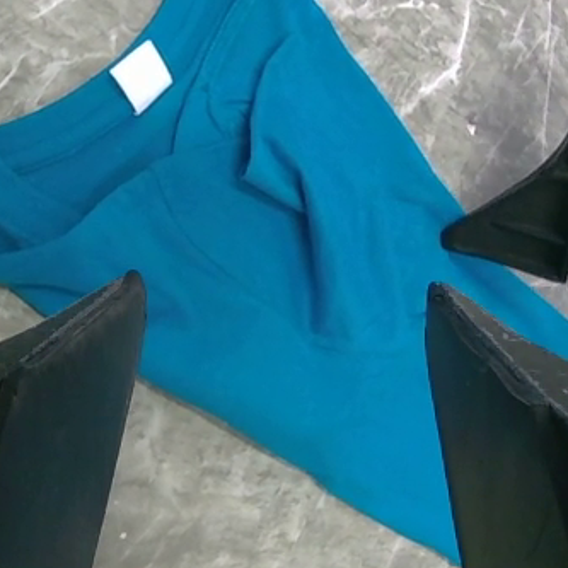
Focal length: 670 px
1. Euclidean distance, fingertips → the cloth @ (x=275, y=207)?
194 millimeters
